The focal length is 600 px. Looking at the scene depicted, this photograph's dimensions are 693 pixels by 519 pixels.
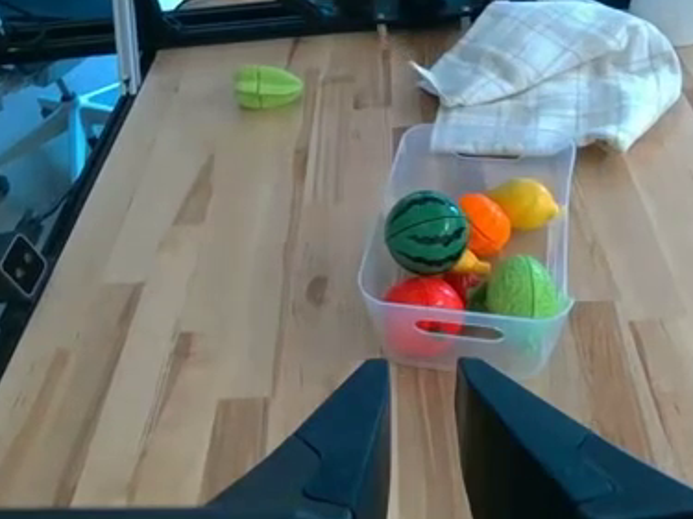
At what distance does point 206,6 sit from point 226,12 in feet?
0.144

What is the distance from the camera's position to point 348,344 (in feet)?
1.494

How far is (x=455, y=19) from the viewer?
0.762 metres

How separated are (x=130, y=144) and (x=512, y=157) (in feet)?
1.361

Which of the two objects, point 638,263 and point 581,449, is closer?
point 581,449

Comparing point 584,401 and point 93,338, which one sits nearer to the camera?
point 584,401

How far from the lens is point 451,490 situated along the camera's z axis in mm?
368

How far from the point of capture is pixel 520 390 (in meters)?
0.088

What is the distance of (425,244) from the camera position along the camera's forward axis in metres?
0.408

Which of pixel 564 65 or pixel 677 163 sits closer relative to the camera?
pixel 677 163

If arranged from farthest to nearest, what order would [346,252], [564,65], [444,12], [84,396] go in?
[444,12]
[564,65]
[346,252]
[84,396]

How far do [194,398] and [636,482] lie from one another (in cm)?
41.4

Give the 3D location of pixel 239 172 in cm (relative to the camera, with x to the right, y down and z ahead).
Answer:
(-10.8, -8.8, 61.7)

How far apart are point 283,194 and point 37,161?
2.063 m

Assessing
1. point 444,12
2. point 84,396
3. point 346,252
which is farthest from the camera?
point 444,12

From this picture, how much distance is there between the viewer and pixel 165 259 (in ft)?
1.792

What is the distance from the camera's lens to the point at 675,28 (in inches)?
25.88

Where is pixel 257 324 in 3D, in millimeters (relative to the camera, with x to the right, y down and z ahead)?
(-70, 52, 480)

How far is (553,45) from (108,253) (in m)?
0.490

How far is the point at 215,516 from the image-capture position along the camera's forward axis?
0.035 metres

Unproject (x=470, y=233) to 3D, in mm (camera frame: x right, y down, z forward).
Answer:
(88, -18, 421)

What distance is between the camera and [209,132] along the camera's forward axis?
2.218 ft

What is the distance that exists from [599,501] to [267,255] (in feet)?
1.592
